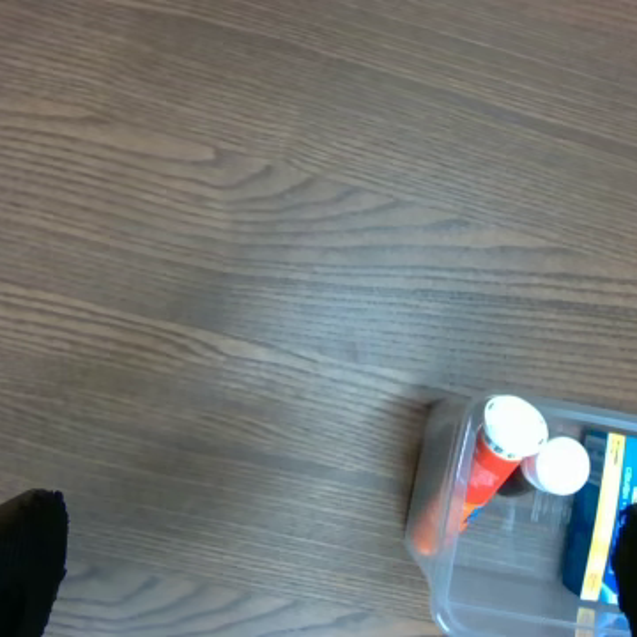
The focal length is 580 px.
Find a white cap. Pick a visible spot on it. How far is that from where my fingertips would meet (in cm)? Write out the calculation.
Where the fingertips would meet: pixel (332, 522), depth ≈ 9.5 cm
White cap: pixel (558, 468), depth ≈ 29.4 cm
Ahead = object depth - fingertip depth = 29.4 - 9.5 = 19.9 cm
Right of the fingertips ≈ 11.4 cm
Down from the fingertips ≈ 4.3 cm
Straight-line distance = √(ahead² + right² + down²) = √(19.9² + 11.4² + 4.3²) = 23.3 cm
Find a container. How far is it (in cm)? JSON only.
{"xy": [491, 567], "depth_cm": 40.3}
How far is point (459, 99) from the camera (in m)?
0.424
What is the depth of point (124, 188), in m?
0.381
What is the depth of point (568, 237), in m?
0.431
